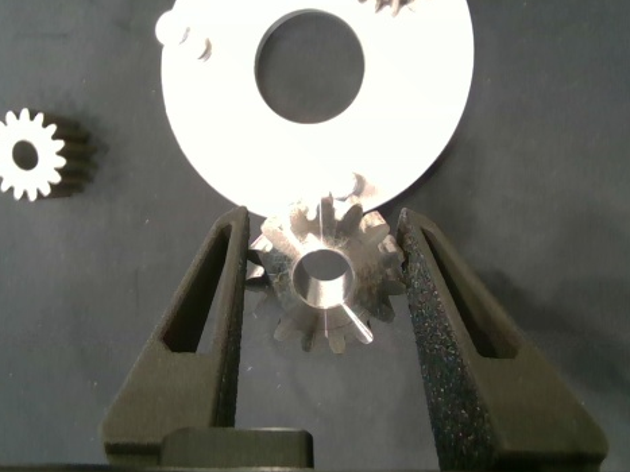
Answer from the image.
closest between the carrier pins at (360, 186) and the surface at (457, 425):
surface at (457, 425)
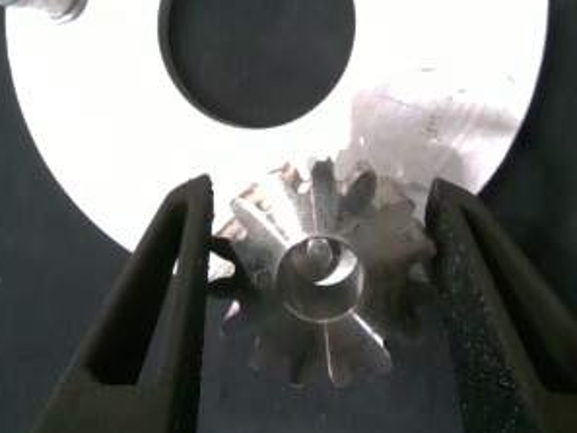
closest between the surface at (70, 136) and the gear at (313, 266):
gear at (313, 266)
